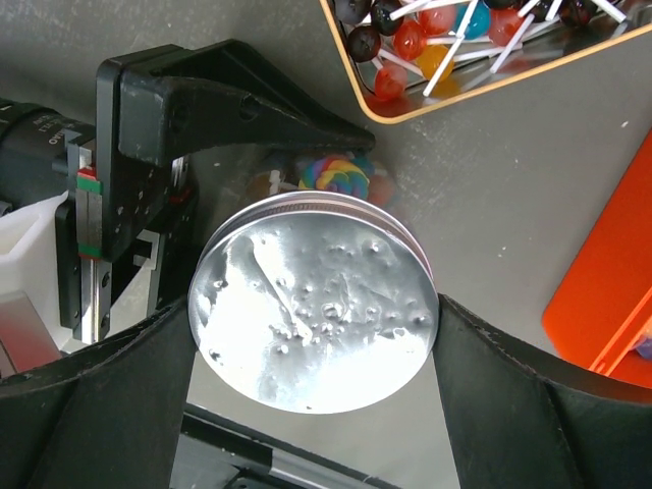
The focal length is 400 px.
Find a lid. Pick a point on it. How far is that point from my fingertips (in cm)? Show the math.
Where the fingertips would meet: pixel (315, 302), depth ≈ 14.9 cm
Lid: pixel (305, 296), depth ≈ 13.0 cm
Ahead = object depth − fingertip depth = 13.0 − 14.9 = -1.9 cm
Right of the fingertips ≈ -0.3 cm
Down from the fingertips ≈ -0.4 cm
Total distance = √(ahead² + right² + down²) = √((-1.9)² + (-0.3)² + (-0.4)²) = 2.0 cm
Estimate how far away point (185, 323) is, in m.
0.13
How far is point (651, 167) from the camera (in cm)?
19.2
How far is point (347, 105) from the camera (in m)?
0.19
